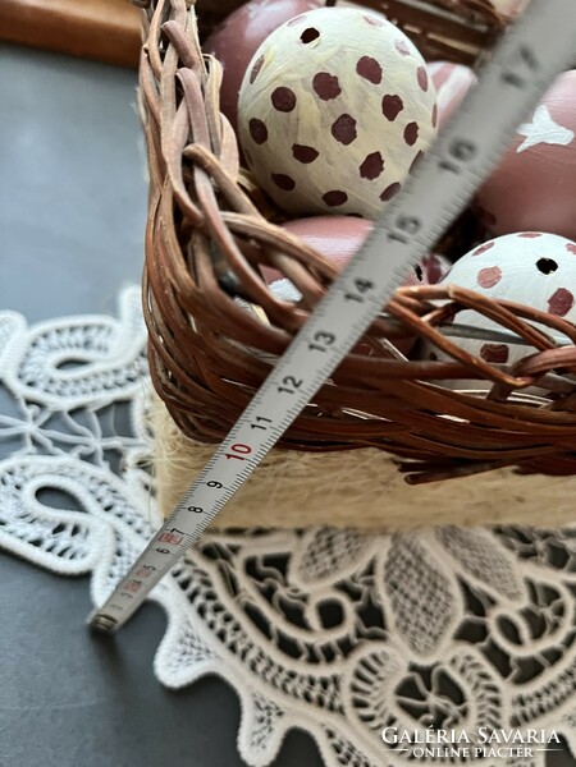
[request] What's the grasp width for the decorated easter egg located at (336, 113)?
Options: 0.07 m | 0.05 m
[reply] 0.05 m
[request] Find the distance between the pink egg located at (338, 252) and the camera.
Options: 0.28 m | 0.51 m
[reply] 0.28 m
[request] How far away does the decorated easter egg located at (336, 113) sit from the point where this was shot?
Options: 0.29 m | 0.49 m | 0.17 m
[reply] 0.29 m
